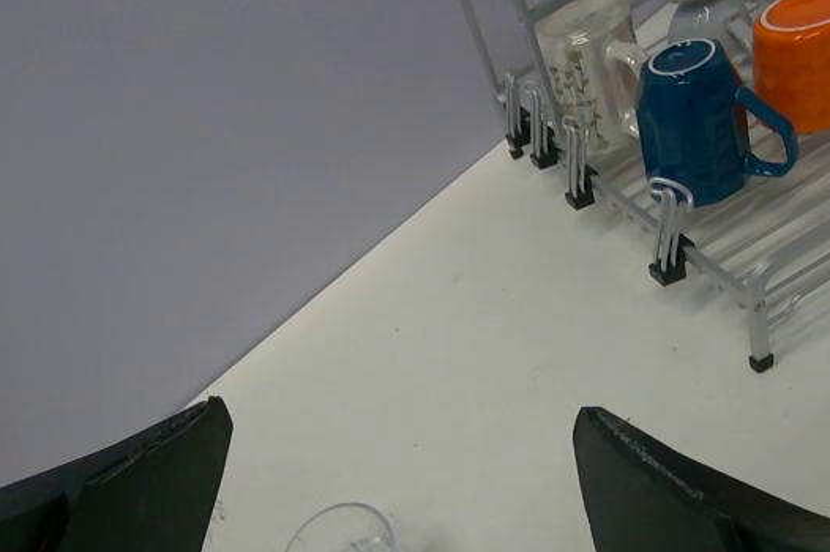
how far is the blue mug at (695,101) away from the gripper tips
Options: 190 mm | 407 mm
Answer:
407 mm
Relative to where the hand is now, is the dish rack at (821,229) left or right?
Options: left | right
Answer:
right
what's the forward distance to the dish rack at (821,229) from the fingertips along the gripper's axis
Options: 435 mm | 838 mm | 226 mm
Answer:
226 mm
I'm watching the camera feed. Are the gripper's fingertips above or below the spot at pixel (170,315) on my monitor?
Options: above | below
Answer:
below
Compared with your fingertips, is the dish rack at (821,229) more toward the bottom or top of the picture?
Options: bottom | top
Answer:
top
